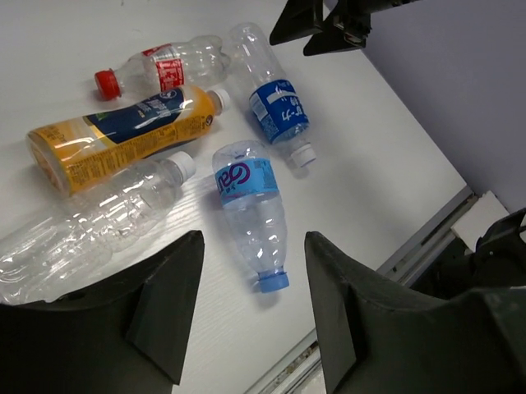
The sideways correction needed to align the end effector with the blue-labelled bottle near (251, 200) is 0.9 cm left.
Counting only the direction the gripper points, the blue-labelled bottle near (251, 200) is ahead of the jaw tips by 13.2 cm.
